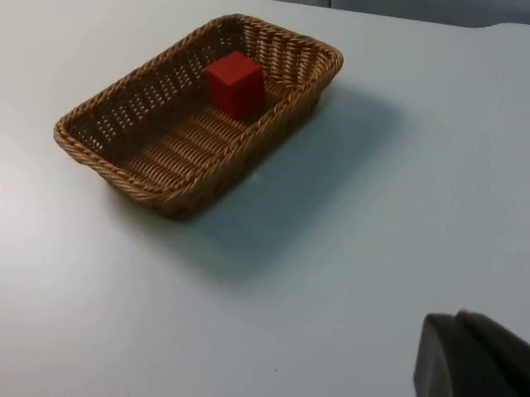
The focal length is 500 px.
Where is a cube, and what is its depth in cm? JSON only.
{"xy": [236, 83], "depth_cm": 58.6}
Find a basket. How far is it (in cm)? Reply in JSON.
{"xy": [124, 178], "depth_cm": 48.7}
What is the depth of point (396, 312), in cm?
43.4
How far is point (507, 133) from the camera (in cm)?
56.4
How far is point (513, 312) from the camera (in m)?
0.423
